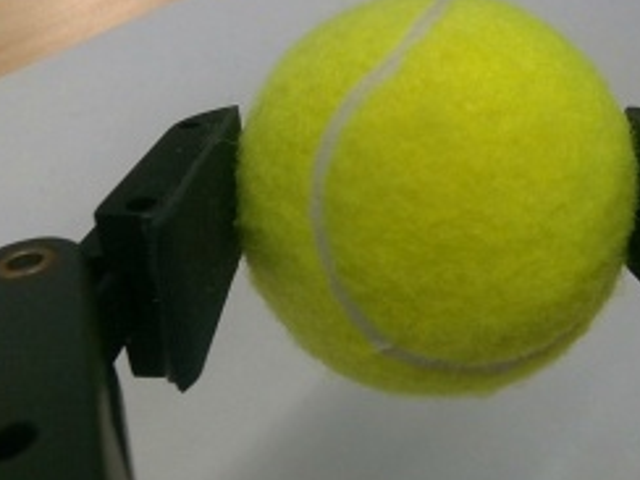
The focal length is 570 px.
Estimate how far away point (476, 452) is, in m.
0.183
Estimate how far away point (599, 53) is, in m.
0.290
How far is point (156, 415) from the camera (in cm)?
17.8
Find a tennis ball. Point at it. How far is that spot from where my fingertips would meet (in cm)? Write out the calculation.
Where the fingertips would meet: pixel (417, 172), depth: about 10.8 cm
Tennis ball: pixel (439, 190), depth: about 8.3 cm
Ahead = object depth - fingertip depth = 8.3 - 10.8 = -2.5 cm
Right of the fingertips: about 0.2 cm
Down from the fingertips: about 0.4 cm
Distance = sqrt(ahead^2 + right^2 + down^2) = sqrt((-2.5)^2 + 0.2^2 + 0.4^2) = 2.5 cm
